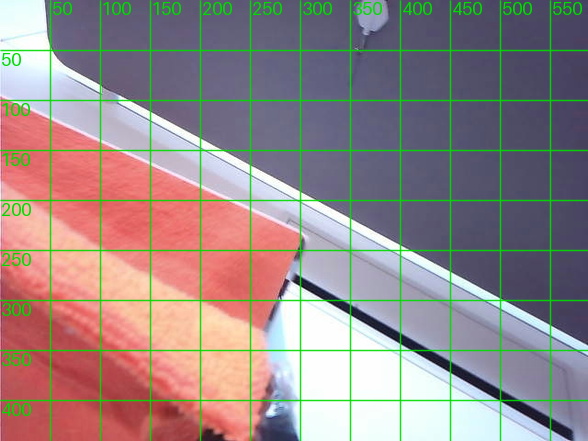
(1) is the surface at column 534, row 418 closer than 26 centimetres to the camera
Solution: No
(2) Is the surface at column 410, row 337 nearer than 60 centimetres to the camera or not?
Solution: Yes
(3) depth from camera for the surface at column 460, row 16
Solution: Around 37.8 centimetres
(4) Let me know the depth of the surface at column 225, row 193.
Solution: Around 53.3 centimetres
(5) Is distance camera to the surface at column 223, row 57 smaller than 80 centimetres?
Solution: Yes
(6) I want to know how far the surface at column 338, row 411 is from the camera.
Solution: Around 36.8 centimetres
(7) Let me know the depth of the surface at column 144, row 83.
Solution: Around 54.7 centimetres
